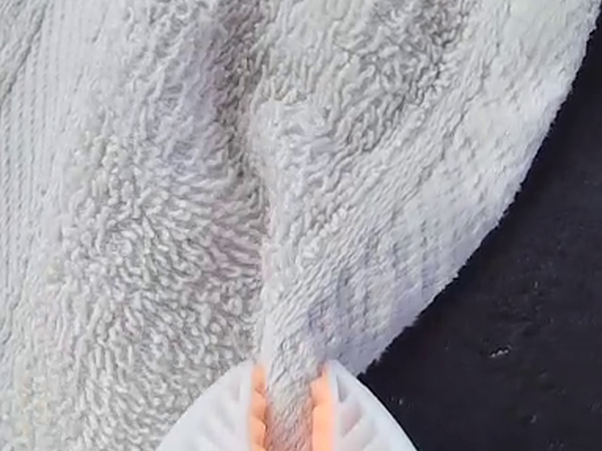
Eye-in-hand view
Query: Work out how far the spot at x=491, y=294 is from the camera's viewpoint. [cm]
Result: I'd say 12.4 cm.
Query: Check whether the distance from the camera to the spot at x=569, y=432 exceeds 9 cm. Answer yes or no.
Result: Yes.
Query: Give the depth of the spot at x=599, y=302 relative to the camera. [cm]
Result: Around 12.1 cm.
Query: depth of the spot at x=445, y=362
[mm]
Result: Looks like 124 mm.
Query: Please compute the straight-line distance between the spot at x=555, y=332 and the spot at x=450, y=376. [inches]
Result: Around 0.7 in, point to point.
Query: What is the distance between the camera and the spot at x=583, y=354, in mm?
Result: It's 120 mm away.
